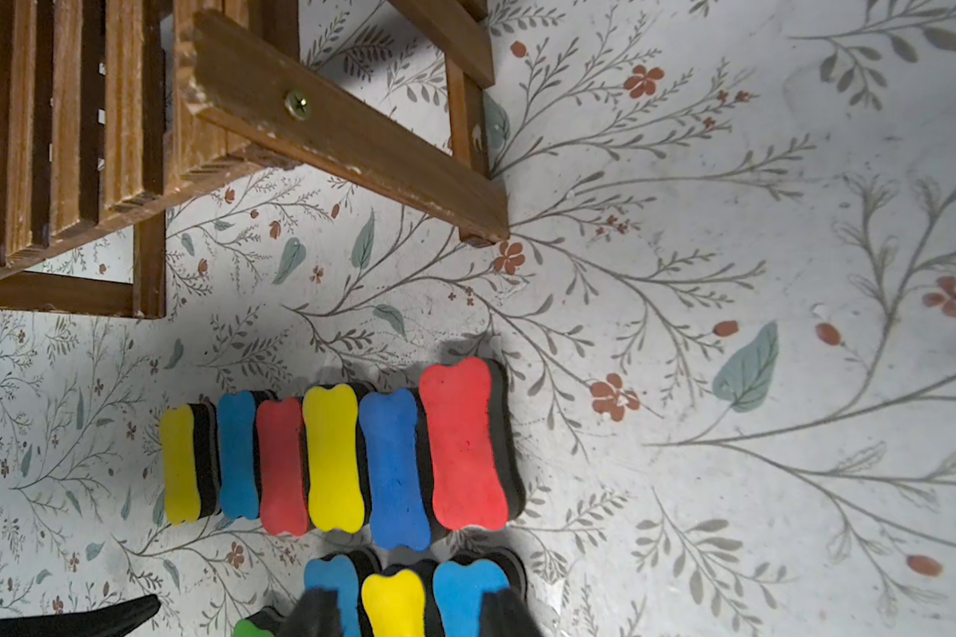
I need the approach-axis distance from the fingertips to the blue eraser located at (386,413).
Roughly 156mm
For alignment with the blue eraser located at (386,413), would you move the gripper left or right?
Left
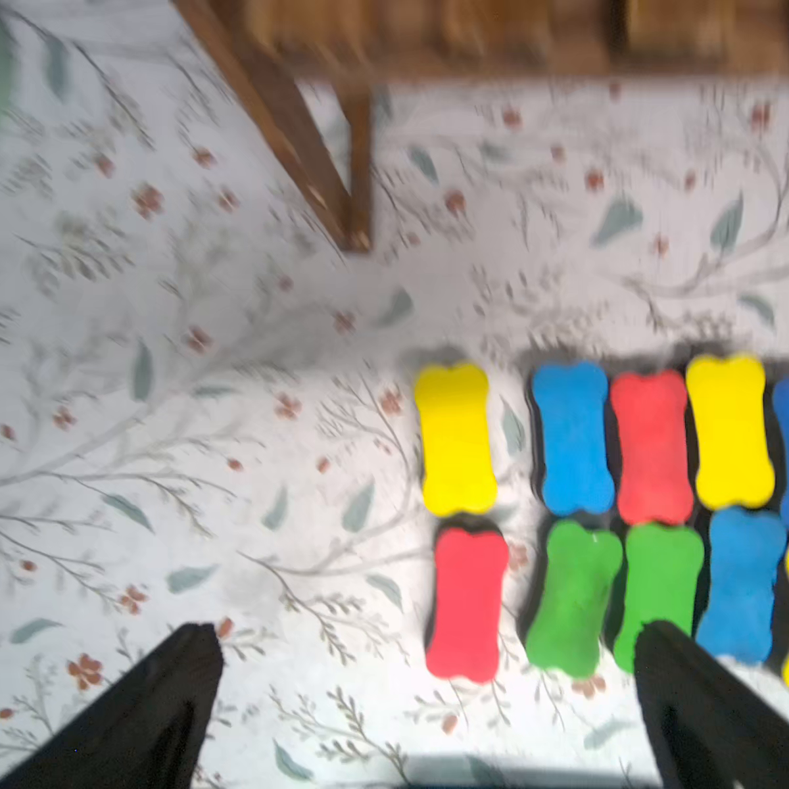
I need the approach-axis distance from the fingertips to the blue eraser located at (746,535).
Roughly 106mm
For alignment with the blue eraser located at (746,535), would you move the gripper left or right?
Right
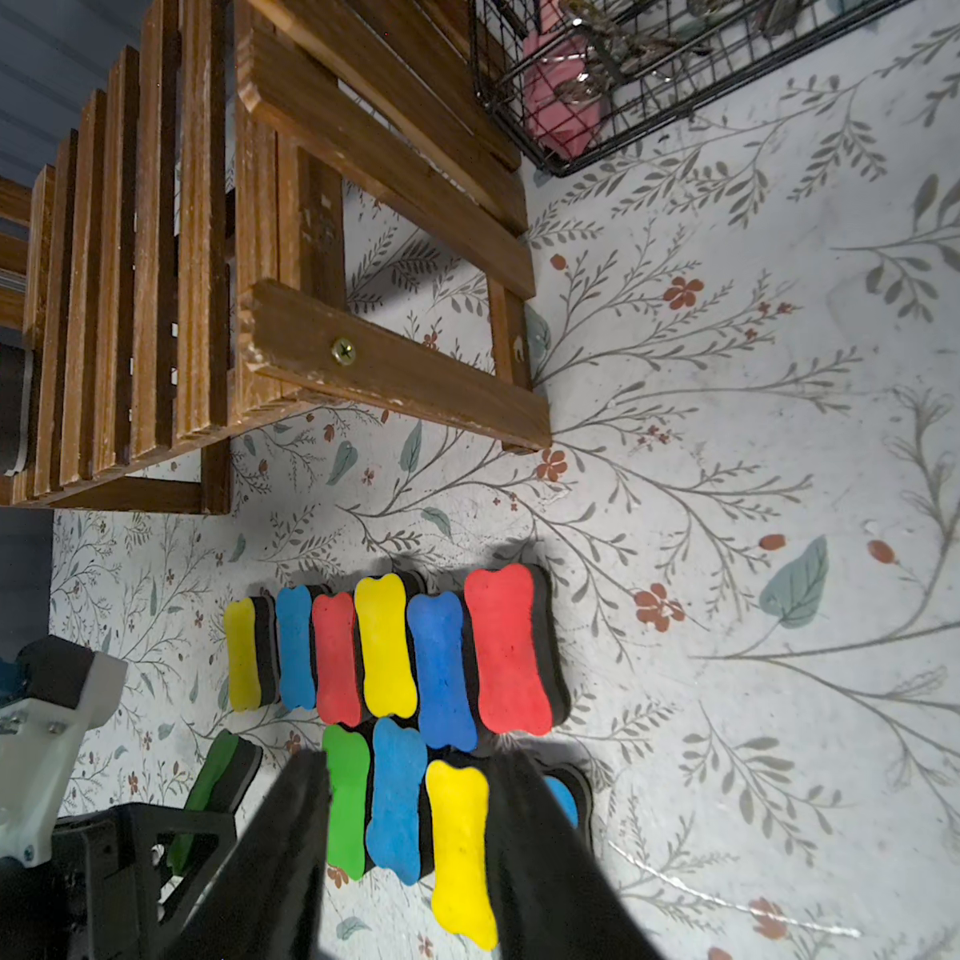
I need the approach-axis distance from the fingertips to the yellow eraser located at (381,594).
Roughly 182mm
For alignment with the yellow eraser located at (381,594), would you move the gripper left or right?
Left
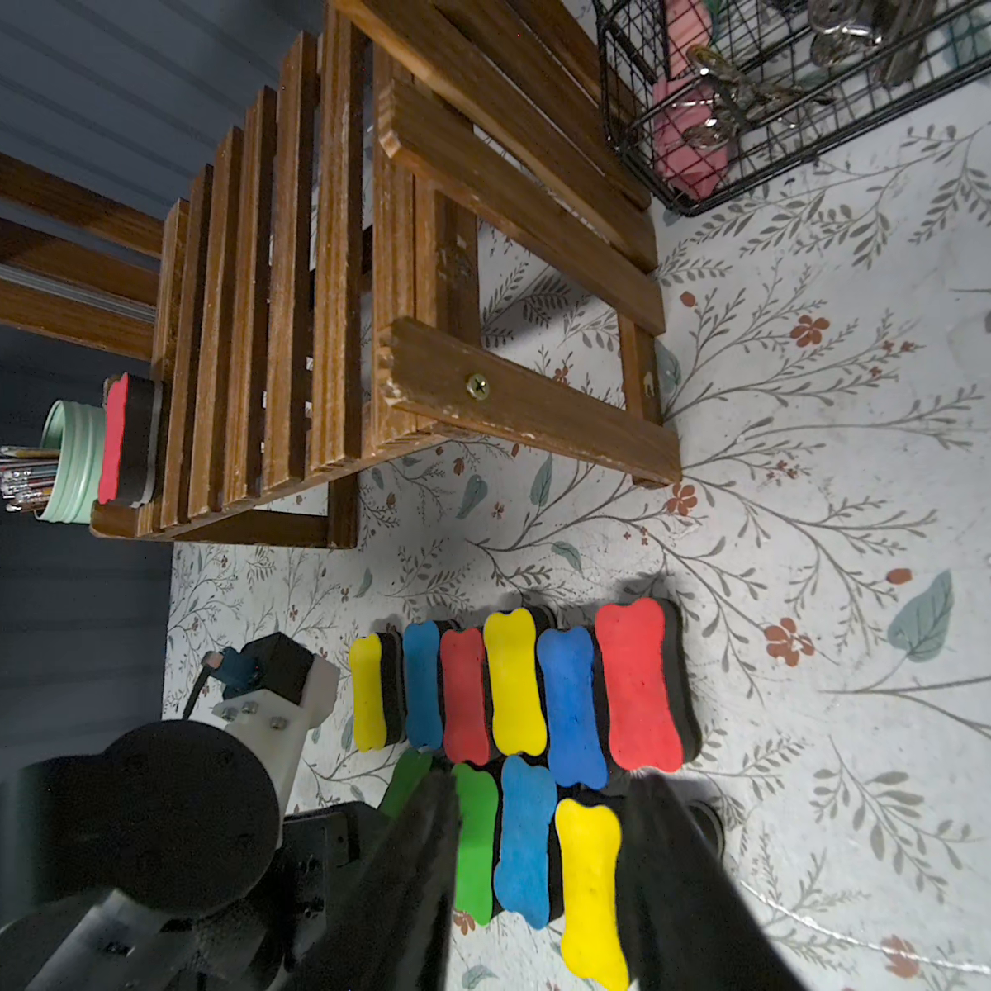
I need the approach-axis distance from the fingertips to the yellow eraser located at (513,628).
Roughly 184mm
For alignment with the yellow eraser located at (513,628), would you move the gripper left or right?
Left
